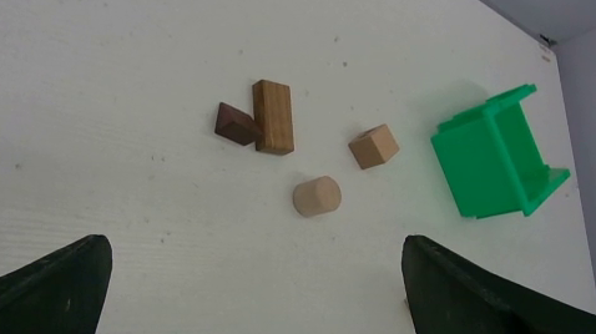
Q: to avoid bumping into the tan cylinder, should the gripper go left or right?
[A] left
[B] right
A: [A] left
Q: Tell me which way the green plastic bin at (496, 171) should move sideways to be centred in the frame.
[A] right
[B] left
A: [B] left
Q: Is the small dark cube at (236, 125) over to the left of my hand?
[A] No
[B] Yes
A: [B] Yes
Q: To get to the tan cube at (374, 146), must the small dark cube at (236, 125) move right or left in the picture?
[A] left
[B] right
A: [B] right
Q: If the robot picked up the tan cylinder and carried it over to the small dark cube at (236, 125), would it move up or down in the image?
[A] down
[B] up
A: [B] up
